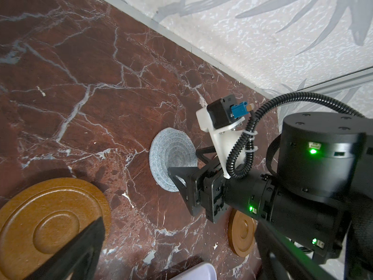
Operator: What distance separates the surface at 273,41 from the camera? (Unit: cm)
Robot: 39.9 centimetres.
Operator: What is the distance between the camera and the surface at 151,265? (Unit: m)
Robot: 0.241 metres.
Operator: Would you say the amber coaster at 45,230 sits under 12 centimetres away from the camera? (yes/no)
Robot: No.
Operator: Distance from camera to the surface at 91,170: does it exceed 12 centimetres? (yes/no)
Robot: Yes.
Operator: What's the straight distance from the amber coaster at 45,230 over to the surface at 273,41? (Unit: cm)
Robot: 54.1 centimetres.
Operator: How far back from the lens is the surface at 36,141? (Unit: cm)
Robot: 17.0 centimetres.
